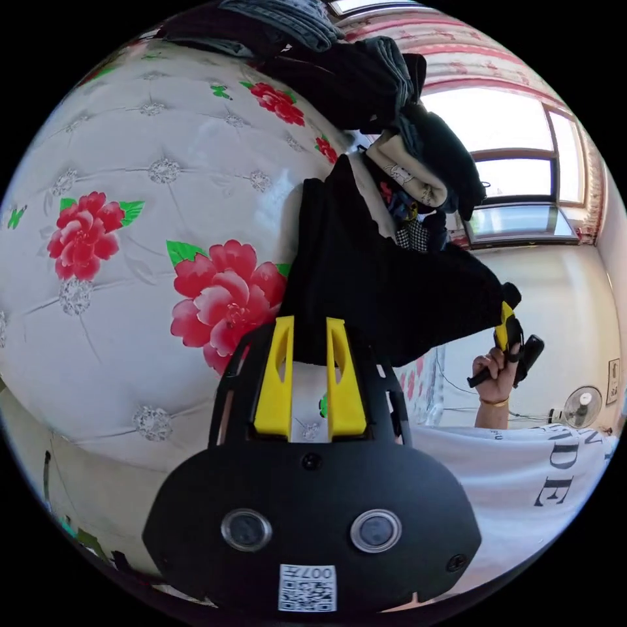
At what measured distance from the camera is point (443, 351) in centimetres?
152.2

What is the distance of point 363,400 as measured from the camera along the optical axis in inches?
2.80

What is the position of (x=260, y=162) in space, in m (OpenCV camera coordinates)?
(-0.079, -0.215, 0.194)

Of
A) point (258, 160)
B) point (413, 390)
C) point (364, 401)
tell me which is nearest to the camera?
point (364, 401)

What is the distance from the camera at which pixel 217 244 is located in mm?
161

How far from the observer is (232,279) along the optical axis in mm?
174

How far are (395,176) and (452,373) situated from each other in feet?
5.76

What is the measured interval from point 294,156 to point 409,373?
757mm

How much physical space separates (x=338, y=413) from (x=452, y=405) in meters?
1.96

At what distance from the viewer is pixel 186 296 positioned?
5.49 inches

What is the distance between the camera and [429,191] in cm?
43.3

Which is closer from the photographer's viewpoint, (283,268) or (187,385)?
(187,385)

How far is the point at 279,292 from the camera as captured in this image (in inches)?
8.53

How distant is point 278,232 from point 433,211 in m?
0.60

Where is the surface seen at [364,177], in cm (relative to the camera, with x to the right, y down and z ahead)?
(14.7, -42.6, 45.6)

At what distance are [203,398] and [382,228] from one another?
0.59 meters

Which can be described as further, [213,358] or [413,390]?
[413,390]

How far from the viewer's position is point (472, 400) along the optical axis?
1195mm

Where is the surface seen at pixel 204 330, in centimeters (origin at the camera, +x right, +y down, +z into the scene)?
(-10.3, 1.2, 15.0)

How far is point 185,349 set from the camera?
0.443ft

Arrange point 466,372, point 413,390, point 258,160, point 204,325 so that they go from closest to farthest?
point 204,325 → point 258,160 → point 413,390 → point 466,372

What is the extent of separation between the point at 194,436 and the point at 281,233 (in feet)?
0.81
